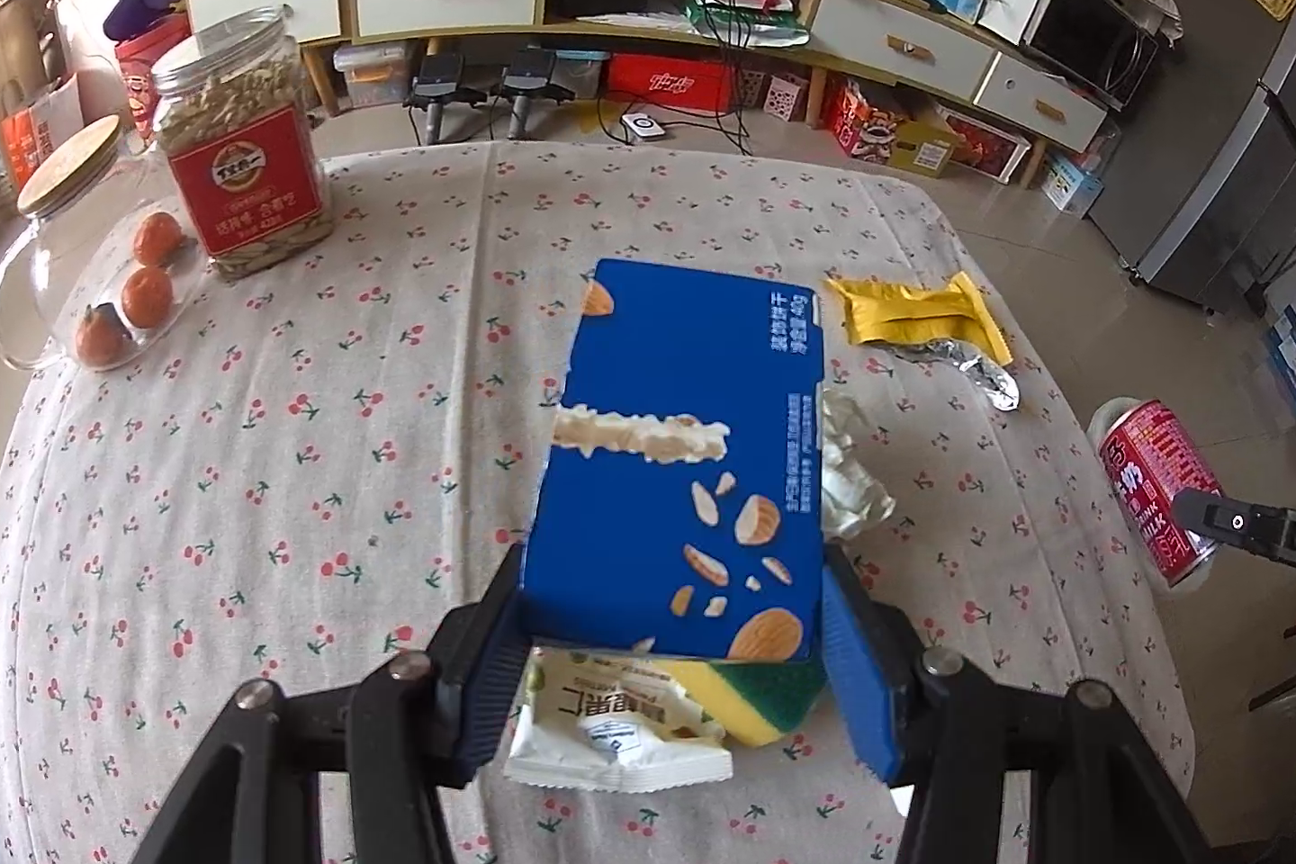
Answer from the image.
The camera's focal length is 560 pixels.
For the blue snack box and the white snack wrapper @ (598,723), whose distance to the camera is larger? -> the white snack wrapper
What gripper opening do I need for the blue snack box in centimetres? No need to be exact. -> 6 cm
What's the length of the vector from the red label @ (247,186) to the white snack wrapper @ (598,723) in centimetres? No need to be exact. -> 32 cm
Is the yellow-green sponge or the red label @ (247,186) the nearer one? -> the yellow-green sponge
